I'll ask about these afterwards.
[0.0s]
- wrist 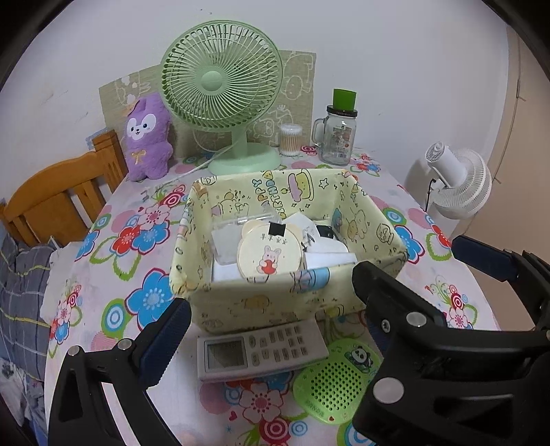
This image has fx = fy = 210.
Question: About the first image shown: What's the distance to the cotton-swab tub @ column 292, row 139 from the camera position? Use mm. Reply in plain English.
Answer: The cotton-swab tub @ column 292, row 139 appears at a camera distance of 476 mm.

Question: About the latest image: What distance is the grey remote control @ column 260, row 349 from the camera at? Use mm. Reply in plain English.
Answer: Measured from the camera, the grey remote control @ column 260, row 349 is 171 mm away.

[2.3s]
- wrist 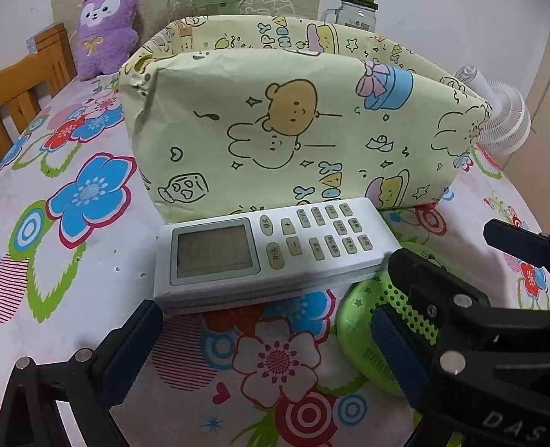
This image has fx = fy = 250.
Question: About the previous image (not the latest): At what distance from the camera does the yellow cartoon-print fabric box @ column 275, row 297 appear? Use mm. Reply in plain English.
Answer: The yellow cartoon-print fabric box @ column 275, row 297 has a depth from the camera of 147 mm.

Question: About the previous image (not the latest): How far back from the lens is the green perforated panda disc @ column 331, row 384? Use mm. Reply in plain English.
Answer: From the lens, the green perforated panda disc @ column 331, row 384 is about 160 mm away.

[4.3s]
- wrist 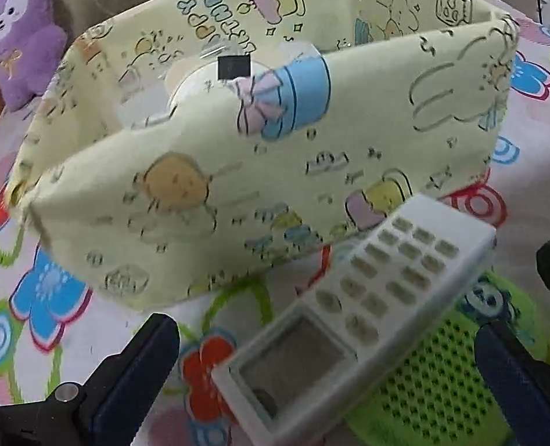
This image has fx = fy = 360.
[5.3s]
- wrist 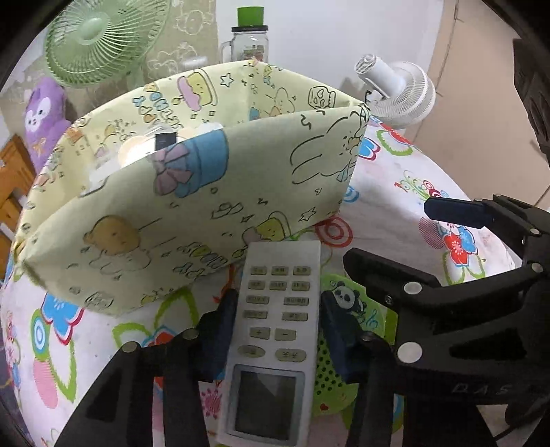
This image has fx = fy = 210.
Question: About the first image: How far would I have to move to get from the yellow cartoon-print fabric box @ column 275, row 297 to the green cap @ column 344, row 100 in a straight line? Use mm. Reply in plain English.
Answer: In the real scene, the yellow cartoon-print fabric box @ column 275, row 297 and the green cap @ column 344, row 100 are separated by 434 mm, point to point.

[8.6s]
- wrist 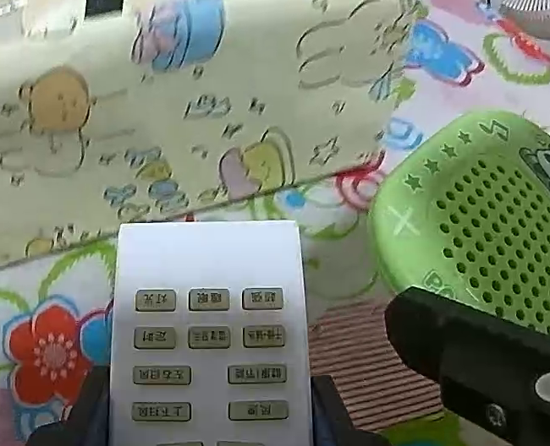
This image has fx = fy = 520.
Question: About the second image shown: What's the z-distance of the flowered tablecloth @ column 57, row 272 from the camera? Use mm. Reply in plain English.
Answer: The scene depth at the flowered tablecloth @ column 57, row 272 is 113 mm.

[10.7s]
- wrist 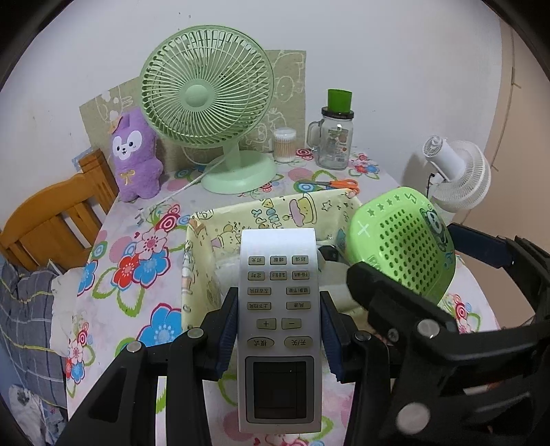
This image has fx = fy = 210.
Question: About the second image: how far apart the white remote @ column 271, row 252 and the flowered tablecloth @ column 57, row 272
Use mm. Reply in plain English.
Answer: The actual distance between the white remote @ column 271, row 252 and the flowered tablecloth @ column 57, row 272 is close to 138 mm.

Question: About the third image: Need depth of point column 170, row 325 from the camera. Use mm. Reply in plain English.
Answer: Point column 170, row 325 has a depth from the camera of 107 mm.

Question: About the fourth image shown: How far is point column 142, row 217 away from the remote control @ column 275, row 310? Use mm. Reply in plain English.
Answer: Point column 142, row 217 and the remote control @ column 275, row 310 are 74 mm apart.

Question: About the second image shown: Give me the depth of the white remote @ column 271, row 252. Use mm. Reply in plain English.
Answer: From the lens, the white remote @ column 271, row 252 is about 110 mm away.

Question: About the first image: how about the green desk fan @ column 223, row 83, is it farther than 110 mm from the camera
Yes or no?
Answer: yes

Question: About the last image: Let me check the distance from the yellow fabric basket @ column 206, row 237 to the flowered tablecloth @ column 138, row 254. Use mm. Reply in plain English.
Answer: The straight-line distance between the yellow fabric basket @ column 206, row 237 and the flowered tablecloth @ column 138, row 254 is 181 mm.

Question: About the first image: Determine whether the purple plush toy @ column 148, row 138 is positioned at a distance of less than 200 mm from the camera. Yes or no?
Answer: no

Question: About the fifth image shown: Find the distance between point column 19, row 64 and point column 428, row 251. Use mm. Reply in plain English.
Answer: A straight line from point column 19, row 64 to point column 428, row 251 would be 115 mm long.

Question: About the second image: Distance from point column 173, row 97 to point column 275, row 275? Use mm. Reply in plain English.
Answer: Measured in 3D, the distance from point column 275, row 275 to point column 173, row 97 is 79 mm.

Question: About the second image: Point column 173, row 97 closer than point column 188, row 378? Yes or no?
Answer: yes

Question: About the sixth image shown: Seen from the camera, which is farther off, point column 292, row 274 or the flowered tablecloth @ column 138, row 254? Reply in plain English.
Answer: Between point column 292, row 274 and the flowered tablecloth @ column 138, row 254, the object deeper in the scene is the flowered tablecloth @ column 138, row 254.

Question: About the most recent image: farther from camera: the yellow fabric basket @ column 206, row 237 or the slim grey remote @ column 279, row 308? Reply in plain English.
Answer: For the yellow fabric basket @ column 206, row 237 versus the slim grey remote @ column 279, row 308, the deeper object is the yellow fabric basket.

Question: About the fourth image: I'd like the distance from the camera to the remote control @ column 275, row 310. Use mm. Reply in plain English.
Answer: The distance between the lens and the remote control @ column 275, row 310 is 102 mm.

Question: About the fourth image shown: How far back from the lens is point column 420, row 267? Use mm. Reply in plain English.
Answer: From where the picture was taken, point column 420, row 267 is about 149 mm away.

